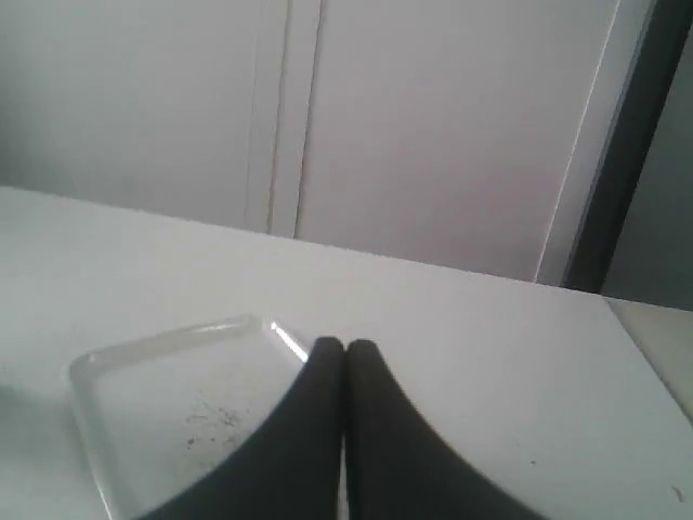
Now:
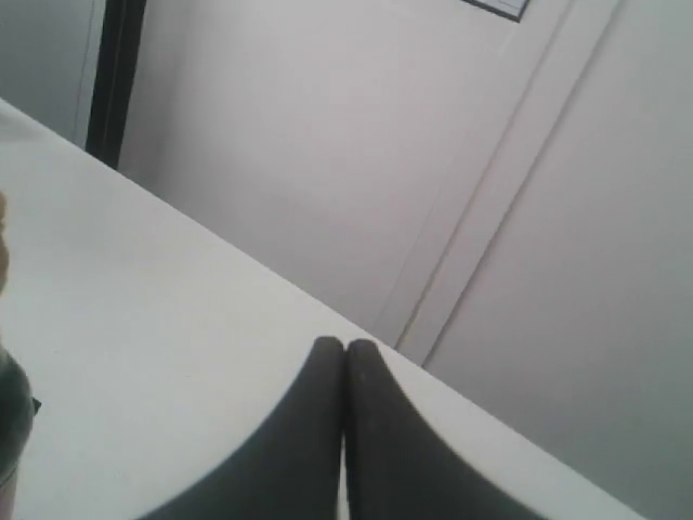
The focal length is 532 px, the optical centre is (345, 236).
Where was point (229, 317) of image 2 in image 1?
[84, 242]
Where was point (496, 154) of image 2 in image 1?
[278, 84]
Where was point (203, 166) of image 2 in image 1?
[30, 181]
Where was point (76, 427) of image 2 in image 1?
out of view
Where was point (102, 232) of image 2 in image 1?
out of view
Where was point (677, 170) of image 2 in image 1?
[401, 54]
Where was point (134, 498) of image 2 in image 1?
[42, 331]
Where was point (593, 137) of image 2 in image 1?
[339, 48]
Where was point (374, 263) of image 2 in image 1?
[217, 210]
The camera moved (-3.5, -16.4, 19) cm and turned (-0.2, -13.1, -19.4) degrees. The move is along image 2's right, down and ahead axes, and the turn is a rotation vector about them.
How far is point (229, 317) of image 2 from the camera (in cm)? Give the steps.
Same point in image 1: (84, 242)
Lens distortion: small
Corrected for the turn = (84, 242) rotated by (0.2, 13.1, 19.4) degrees = (232, 179)
Parallax in y = 179 - 317 = -138 px
Pixels from centre = 179 - 236 = -57 px
Depth = (focal length · move down - pixels from centre · move ahead) / parallax = (532 · (-16.4) - (-57) · 19) / (-138) = (-8724.8 - (-1083)) / (-138) = -7641.8 / (-138) = 55.4 cm
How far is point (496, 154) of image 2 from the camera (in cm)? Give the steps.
Same point in image 1: (278, 84)
Lens distortion: small
Corrected for the turn = (278, 84) rotated by (0.2, 13.1, 19.4) degrees = (453, 88)
Parallax in y = 88 - 154 = -66 px
Pixels from centre = 88 - 236 = -148 px
Depth = (focal length · move down - pixels from centre · move ahead) / parallax = (532 · (-16.4) - (-148) · 19) / (-66) = (-8724.8 - (-2812)) / (-66) = -5912.8 / (-66) = 89.6 cm
